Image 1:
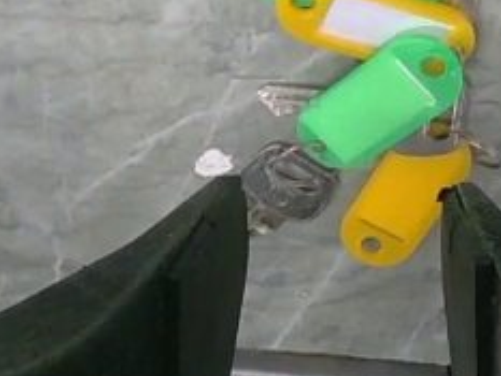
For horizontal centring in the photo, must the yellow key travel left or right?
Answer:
left
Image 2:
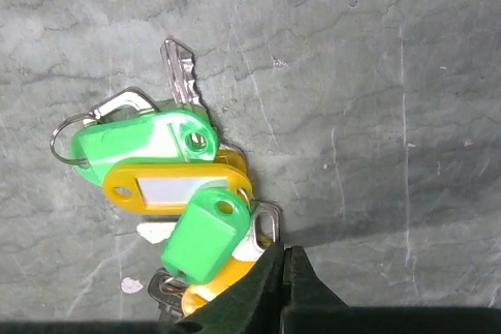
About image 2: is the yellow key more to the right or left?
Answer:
left
